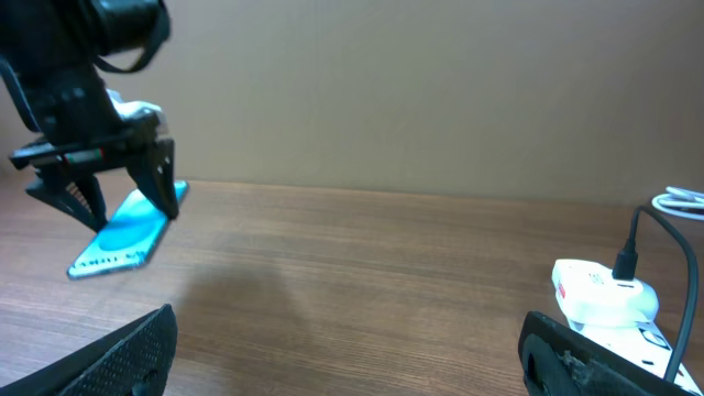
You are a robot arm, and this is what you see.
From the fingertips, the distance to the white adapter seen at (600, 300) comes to 29.2 centimetres.
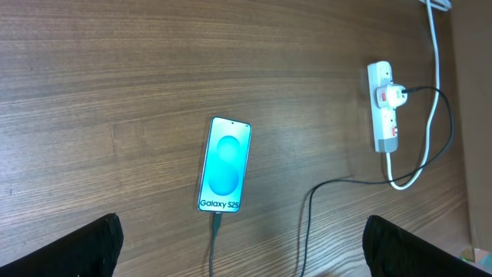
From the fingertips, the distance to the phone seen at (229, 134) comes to 30.3 centimetres.
